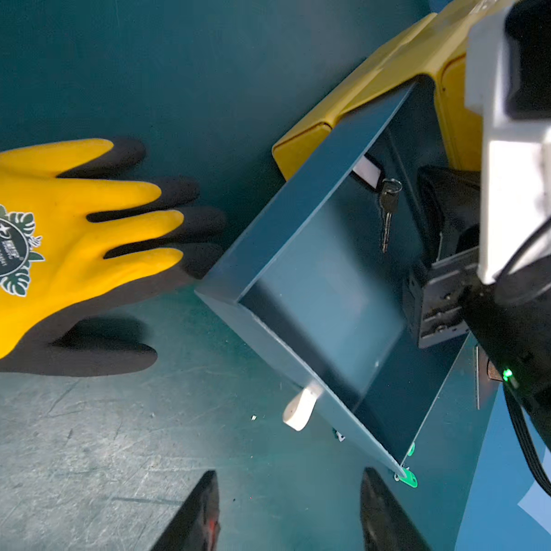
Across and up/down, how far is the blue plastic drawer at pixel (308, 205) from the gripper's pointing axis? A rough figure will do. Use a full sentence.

In the gripper frame, pointing the fingers straight at the blue plastic drawer at pixel (308, 205) calls for a shift of 1 cm right and 6 cm up.

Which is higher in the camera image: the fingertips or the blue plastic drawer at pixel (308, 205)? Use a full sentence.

The blue plastic drawer at pixel (308, 205) is higher in the camera image.

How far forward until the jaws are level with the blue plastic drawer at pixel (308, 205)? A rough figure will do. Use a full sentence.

The forward offset of the blue plastic drawer at pixel (308, 205) from the gripper's fingertips along the tool axis is 9 cm.

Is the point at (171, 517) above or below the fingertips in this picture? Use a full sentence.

In the picture, the point at (171, 517) is below the fingertips.

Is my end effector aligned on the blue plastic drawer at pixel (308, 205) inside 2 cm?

No.

